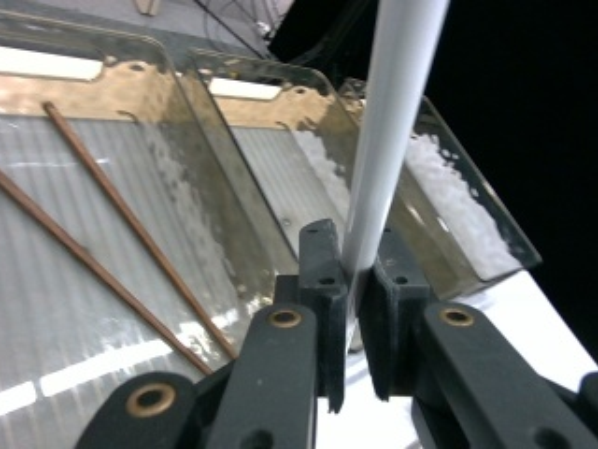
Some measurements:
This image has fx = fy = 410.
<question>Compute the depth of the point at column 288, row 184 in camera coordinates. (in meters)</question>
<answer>~0.410 meters</answer>
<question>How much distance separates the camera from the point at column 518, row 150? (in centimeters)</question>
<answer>~108.9 centimeters</answer>
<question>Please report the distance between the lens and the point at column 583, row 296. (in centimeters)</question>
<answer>~104.1 centimeters</answer>
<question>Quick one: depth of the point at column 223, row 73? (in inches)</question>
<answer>~14.3 inches</answer>
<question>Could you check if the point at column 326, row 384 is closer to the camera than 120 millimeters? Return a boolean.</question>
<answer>true</answer>
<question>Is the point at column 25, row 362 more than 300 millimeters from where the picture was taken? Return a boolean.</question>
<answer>false</answer>
